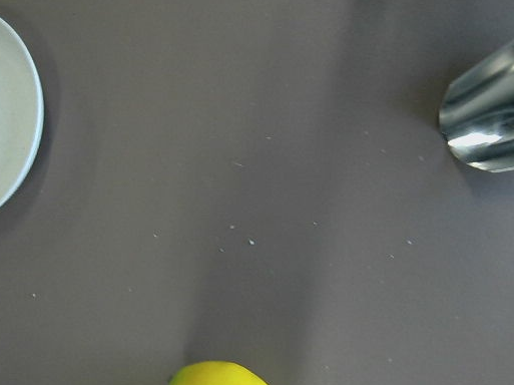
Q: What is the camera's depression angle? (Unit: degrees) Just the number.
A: 81
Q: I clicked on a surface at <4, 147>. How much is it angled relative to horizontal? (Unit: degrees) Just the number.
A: 2
